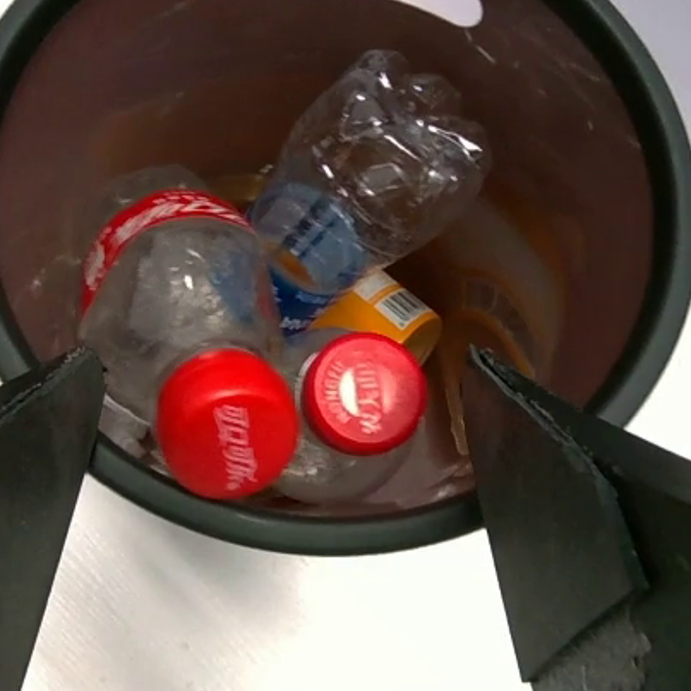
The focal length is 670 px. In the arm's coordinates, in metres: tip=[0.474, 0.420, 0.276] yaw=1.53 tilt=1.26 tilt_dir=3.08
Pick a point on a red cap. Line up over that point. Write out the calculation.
Red cap: at (227, 415)
Spot straight below the gripper: (280, 364)
Offset right in the image ≈ -0.011 m
Offset up in the image ≈ -0.013 m
Image right, in the arm's axes = (cos(yaw), sin(yaw)) = (cos(1.53), sin(1.53)) = (0.041, 0.999)
Image up, in the arm's axes = (-sin(yaw), cos(yaw)) = (-0.999, 0.041)
Move = offset right × image right + offset up × image up = -0.011 × (0.041, 0.999) + (-0.013) × (-0.999, 0.041) = (0.013, -0.012) m
New position = tip + move = (0.474, 0.420) + (0.013, -0.012) = (0.487, 0.408) m
Length of the move = √(0.013² + (-0.012)²) = 0.018 m
Lined up before moving (within 0.02 m)? 0.018 < 0.02, so yes
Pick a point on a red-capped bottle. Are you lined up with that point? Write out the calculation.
Red-capped bottle: at (177, 304)
Spot straight below the gripper: (280, 364)
Offset right in the image ≈ -0.025 m
Offset up in the image ≈ 0.015 m
Image right, in the arm's axes = (cos(yaw), sin(yaw)) = (cos(1.53), sin(1.53)) = (0.041, 0.999)
Image up, in the arm's axes = (-sin(yaw), cos(yaw)) = (-0.999, 0.041)
Move = offset right × image right + offset up × image up = -0.025 × (0.041, 0.999) + 0.015 × (-0.999, 0.041) = (-0.016, -0.024) m
New position = tip + move = (0.474, 0.420) + (-0.016, -0.024) = (0.458, 0.396) m
Length of the move = √((-0.016)² + (-0.024)²) = 0.029 m
Lined up (within 0.02 m)? 0.029 ≥ 0.02, so no
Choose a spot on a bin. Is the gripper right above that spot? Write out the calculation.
Bin: at (177, 38)
Spot straight below the gripper: (280, 364)
Offset right in the image ≈ -0.036 m
Offset up in the image ≈ 0.114 m
Image right, in the arm's axes = (cos(yaw), sin(yaw)) = (cos(1.53), sin(1.53)) = (0.041, 0.999)
Image up, in the arm's axes = (-sin(yaw), cos(yaw)) = (-0.999, 0.041)
Move = offset right × image right + offset up × image up = -0.036 × (0.041, 0.999) + 0.114 × (-0.999, 0.041) = (-0.115, -0.031) m
New position = tip + move = (0.474, 0.420) + (-0.115, -0.031) = (0.359, 0.389) m
Length of the move = √((-0.115)² + (-0.031)²) = 0.119 m
Lined up (within 0.02 m)? 0.119 ≥ 0.02, so no
